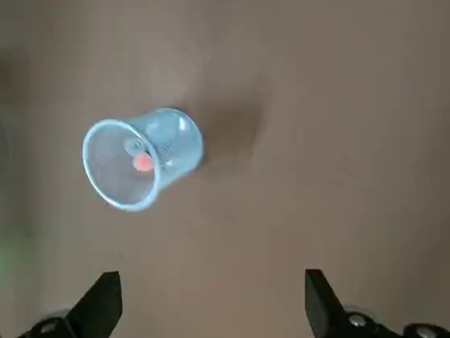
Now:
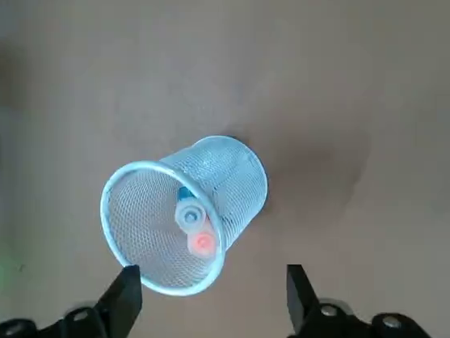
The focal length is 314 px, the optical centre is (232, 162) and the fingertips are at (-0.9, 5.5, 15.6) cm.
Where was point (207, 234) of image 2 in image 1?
[146, 158]
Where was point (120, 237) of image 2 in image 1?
[98, 176]
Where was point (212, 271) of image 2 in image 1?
[153, 189]
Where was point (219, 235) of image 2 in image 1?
[154, 160]
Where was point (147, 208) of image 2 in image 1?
[113, 153]
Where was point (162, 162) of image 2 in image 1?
[120, 119]
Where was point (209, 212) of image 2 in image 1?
[147, 145]
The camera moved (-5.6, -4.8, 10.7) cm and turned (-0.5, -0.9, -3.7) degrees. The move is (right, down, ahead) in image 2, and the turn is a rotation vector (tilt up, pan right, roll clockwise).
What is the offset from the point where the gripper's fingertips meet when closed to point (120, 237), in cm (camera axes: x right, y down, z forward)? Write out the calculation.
In image 1: (98, 176)
Lens distortion: small
With the camera's turn undone = (98, 176) rotated by (0.5, 0.9, 3.7) degrees = (103, 165)
Shift in y = 165 - 237 = -72 px
Pixels from centre = 165 - 162 = 3 px
Depth = (focal length · move down - pixels from centre · move ahead) / shift = (314 · (-4.8) - 3 · 10.7) / (-72) = (-1507.2 - 32.1) / (-72) = -1539.3 / (-72) = 21.4 cm
Right of the camera = (x - centre x) · depth / focal length = (120 - 232) · 21.4 / 314 = -7.6 cm
Down from the camera = (y - centre y) · depth / focal length = (237 - 162) · 21.4 / 314 = 5.1 cm
From the fingertips = (right, down, depth) - fingertips = (-7.6, 5.1, 21.4) - (-0.9, 5.5, 15.6) = (-6.7, -0.4, 5.8) cm
Would closing now pinch that exact spot? no
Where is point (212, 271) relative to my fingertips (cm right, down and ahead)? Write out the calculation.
In image 1: (153, 189)
Lens distortion: small
With the camera's turn undone = (153, 189) rotated by (0.5, 0.9, 3.7) degrees = (157, 181)
Shift in y = 181 - 271 = -90 px
Pixels from centre = 181 - 162 = 19 px
Depth = (focal length · move down - pixels from centre · move ahead) / shift = (314 · (-4.8) - 19 · 10.7) / (-90) = (-1507.2 - 203.3) / (-90) = -1710.5 / (-90) = 19.0 cm
Right of the camera = (x - centre x) · depth / focal length = (212 - 232) · 19.0 / 314 = -1.2 cm
Down from the camera = (y - centre y) · depth / focal length = (271 - 162) · 19.0 / 314 = 6.6 cm
From the fingertips = (right, down, depth) - fingertips = (-1.2, 6.6, 19.0) - (-0.9, 5.5, 15.6) = (-0.3, 1.1, 3.4) cm
Would closing now pinch that exact spot? no
